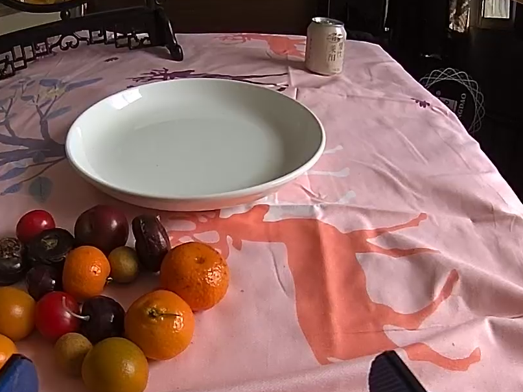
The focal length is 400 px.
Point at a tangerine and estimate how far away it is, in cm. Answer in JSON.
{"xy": [158, 321], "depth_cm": 22.0}
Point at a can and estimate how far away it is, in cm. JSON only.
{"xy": [324, 49], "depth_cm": 56.8}
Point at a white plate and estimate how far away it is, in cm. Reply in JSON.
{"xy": [201, 142], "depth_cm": 41.2}
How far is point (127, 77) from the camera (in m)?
0.583
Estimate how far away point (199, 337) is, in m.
0.247
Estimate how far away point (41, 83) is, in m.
0.593
